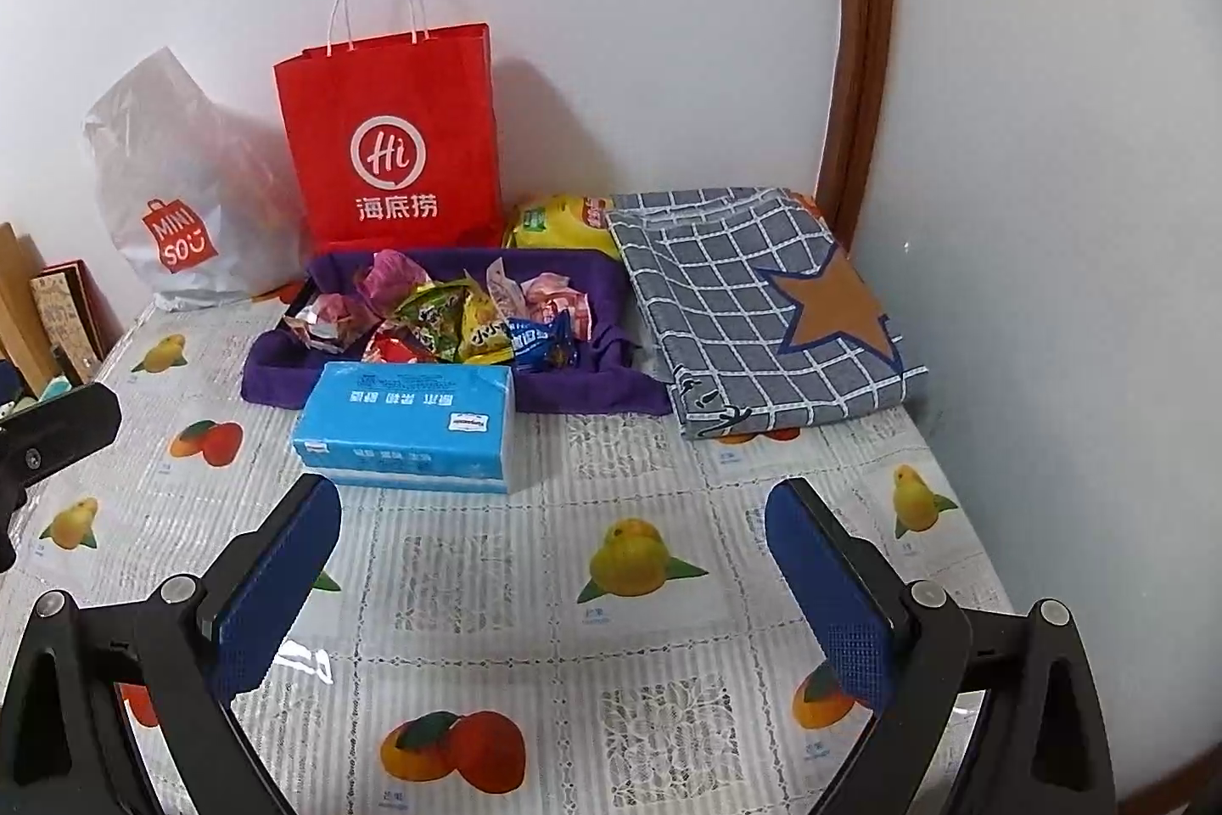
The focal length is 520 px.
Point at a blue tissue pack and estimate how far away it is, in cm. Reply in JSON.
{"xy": [408, 427], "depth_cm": 34.3}
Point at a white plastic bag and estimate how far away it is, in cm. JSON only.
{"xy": [196, 193], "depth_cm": 45.7}
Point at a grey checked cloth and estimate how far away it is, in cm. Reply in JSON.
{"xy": [692, 250], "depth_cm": 57.0}
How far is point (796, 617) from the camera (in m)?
0.28
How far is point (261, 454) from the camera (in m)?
0.39
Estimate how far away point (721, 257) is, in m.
0.56
